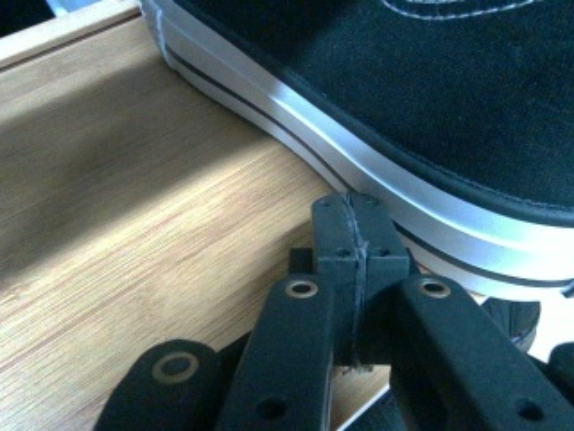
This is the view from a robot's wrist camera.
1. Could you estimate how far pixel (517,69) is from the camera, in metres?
The depth is 0.088 metres.
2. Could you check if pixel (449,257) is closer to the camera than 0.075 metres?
no
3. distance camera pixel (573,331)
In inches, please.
10.4 inches.
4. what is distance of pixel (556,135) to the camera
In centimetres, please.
Maybe 8.8 centimetres.
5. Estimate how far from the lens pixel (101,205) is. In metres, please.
Somewhere near 0.134 metres.
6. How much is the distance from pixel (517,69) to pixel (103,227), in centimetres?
My estimate is 12.6 centimetres.
